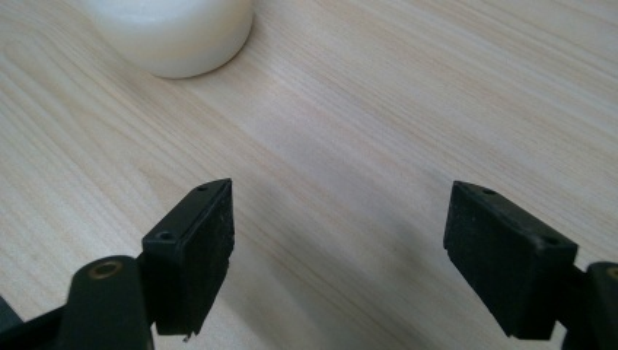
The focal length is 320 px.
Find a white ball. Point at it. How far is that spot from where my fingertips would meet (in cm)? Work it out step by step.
Where the fingertips would meet: pixel (333, 193), depth ≈ 11.2 cm
White ball: pixel (171, 32), depth ≈ 11.4 cm
Forward = object depth - fingertip depth = 11.4 - 11.2 = 0.2 cm
Right of the fingertips ≈ -5.8 cm
Down from the fingertips ≈ -5.8 cm
Straight-line distance = sqrt(forward^2 + right^2 + down^2) = sqrt(0.2^2 + (-5.8)^2 + (-5.8)^2) = 8.2 cm
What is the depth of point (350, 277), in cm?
11.6
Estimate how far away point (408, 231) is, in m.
0.120
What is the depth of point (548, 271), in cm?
6.4
